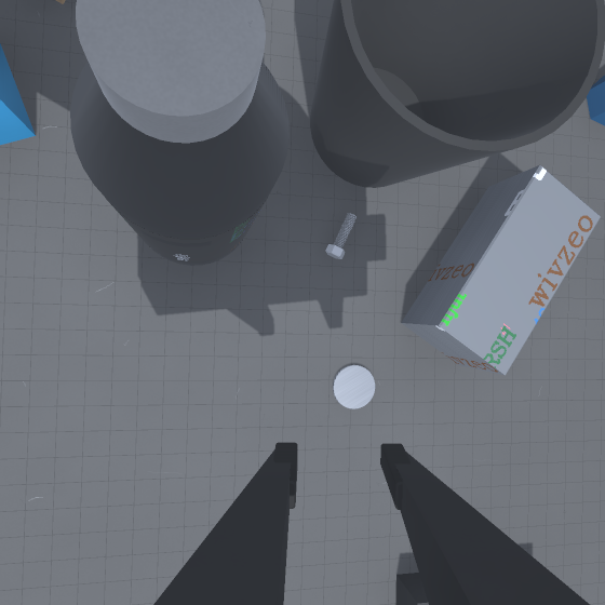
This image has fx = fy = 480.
* **the bottle @ (179, 98)–the coin @ (353, 387) distance:** 6.9 inches
* **the cup @ (447, 81) depth:** 8.5 inches
* **nearer of the box @ (502, 270) and the bottle @ (179, 98):** The bottle
* **the spot at (1, 157) depth (from camera):** 8.0 inches
* **depth to the coin @ (353, 387):** 9.1 inches
* **depth at the bolt @ (341, 238):** 8.9 inches
* **the spot at (30, 199) range from camera:** 8.1 inches
* **range the spot at (464, 204) to the cup @ (447, 81):** 2.4 inches
